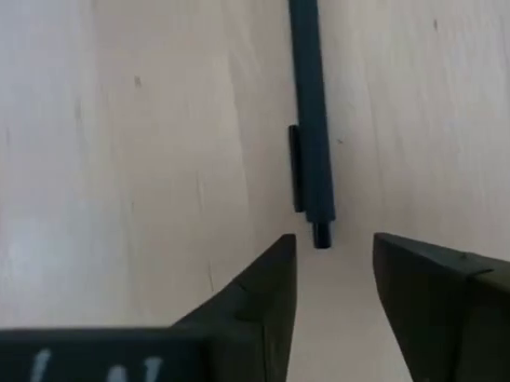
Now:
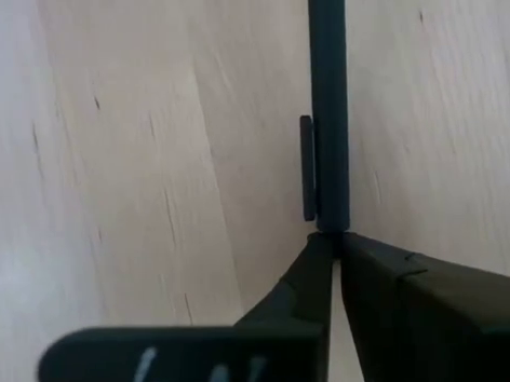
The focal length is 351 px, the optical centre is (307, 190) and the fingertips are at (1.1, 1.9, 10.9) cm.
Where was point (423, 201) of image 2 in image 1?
[425, 189]
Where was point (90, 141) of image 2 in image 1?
[129, 120]
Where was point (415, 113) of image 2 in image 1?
[423, 111]
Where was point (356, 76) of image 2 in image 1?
[375, 76]
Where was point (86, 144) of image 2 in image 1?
[126, 121]
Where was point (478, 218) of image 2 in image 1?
[471, 206]
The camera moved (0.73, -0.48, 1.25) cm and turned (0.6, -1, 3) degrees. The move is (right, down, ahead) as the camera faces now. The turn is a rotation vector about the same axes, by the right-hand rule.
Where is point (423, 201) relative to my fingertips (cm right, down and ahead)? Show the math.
Match in image 1: (425, 189)
Lens distortion: small
Corrected for the turn = (425, 189) rotated by (-0.6, 1, -3) degrees = (432, 186)
Shift in y = 186 - 201 = -15 px
Pixels from centre = 186 - 190 = -4 px
Depth = (focal length * move down - pixels from centre * move ahead) / shift = (351 * (-0.48) - (-4) * 1.25) / (-15) = (-168.48 - (-5)) / (-15) = -163.48 / (-15) = 10.9 cm
Right of the camera = (x - centre x) * depth / focal length = (423 - 307) * 10.9 / 351 = 3.6 cm
Down from the camera = (y - centre y) * depth / focal length = (201 - 190) * 10.9 / 351 = 0.3 cm
Offset = (right, down, depth) - fingertips = (3.6, 0.3, 10.9) - (1.1, 1.9, 10.9) = (2.5, -1.6, 0.0) cm
Between the fingers? maybe
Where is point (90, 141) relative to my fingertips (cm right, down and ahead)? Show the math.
Match in image 1: (129, 120)
Lens distortion: small
Corrected for the turn = (129, 120) rotated by (-0.6, 1, -3) degrees = (134, 134)
Shift in x = 134 - 90 = 44 px
Pixels from centre = 134 - 307 = -173 px
Depth = (focal length * move right - pixels from centre * move ahead) / shift = (351 * 0.73 - (-173) * 1.25) / 44 = (256.23 - (-216.25)) / 44 = 472.48 / 44 = 10.7 cm
Right of the camera = (x - centre x) * depth / focal length = (90 - 307) * 10.7 / 351 = -6.6 cm
Down from the camera = (y - centre y) * depth / focal length = (141 - 190) * 10.7 / 351 = -1.5 cm
Offset = (right, down, depth) - fingertips = (-6.6, -1.5, 10.7) - (1.1, 1.9, 10.9) = (-7.7, -3.4, -0.2) cm
Between the fingers? no
